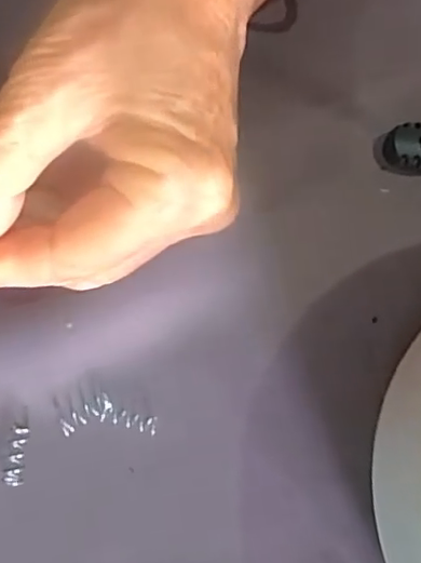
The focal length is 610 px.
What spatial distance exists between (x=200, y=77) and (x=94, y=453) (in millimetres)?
122

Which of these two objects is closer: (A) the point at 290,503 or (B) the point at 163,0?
(B) the point at 163,0

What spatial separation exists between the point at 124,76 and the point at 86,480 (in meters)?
0.127

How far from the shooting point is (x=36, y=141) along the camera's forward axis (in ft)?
0.506

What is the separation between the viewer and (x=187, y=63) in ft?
0.499

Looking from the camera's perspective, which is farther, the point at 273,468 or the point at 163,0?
the point at 273,468

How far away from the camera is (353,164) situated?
227mm

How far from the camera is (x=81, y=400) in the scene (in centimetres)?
20.1

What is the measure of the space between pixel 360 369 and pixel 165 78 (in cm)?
11.6

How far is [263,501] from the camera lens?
0.202 metres

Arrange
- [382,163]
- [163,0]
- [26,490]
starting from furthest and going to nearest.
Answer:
[382,163], [26,490], [163,0]

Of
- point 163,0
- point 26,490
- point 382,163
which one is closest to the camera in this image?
point 163,0

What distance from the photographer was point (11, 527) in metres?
0.193

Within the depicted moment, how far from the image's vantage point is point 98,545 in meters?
0.195

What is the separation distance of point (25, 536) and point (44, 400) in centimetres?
4.2

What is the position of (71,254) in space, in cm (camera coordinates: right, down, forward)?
(-3.7, -0.7, 16.1)

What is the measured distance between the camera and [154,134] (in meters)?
0.151

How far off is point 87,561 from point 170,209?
117 mm

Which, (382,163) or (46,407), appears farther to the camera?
(382,163)

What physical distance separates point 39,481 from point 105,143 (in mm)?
111

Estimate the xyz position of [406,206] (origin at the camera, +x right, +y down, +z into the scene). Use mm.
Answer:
(69, -27, 227)

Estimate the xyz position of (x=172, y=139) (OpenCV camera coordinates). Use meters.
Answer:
(-0.010, -0.035, 0.150)

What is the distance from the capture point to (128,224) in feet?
0.512
